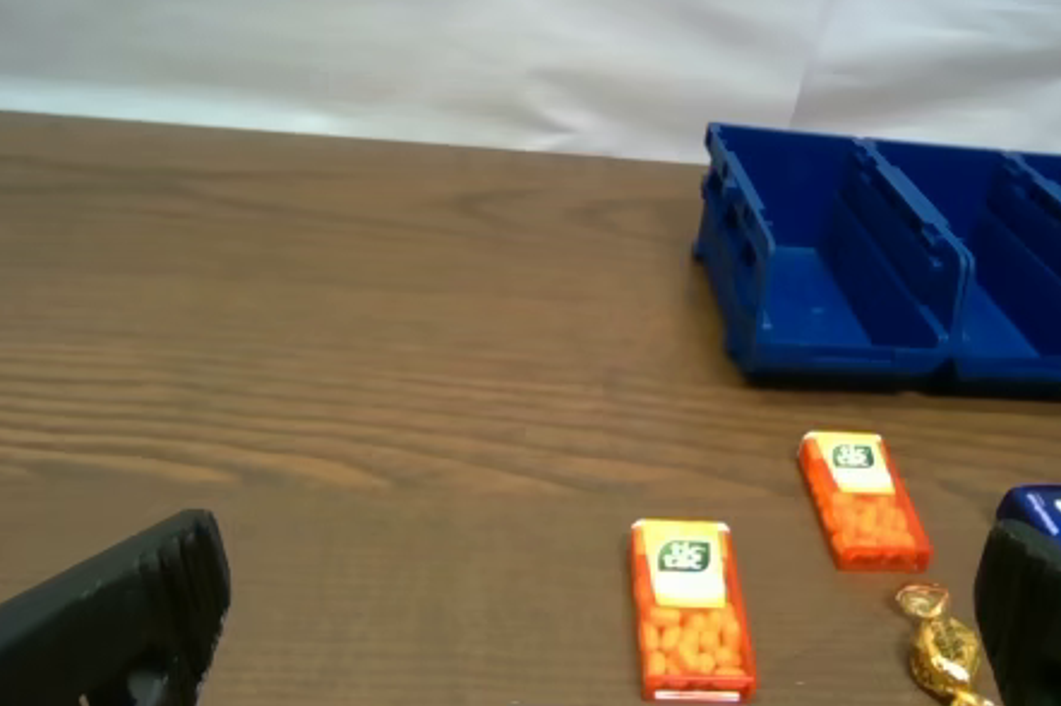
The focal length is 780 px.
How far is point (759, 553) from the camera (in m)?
0.311
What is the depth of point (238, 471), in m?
0.318
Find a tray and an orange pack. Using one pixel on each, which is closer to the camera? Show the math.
Tray: at (798, 346), depth ≈ 37.8 cm
Orange pack: at (692, 611), depth ≈ 27.2 cm
Depths: 27.2 < 37.8
Closer to the camera: orange pack
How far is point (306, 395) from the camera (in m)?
0.360
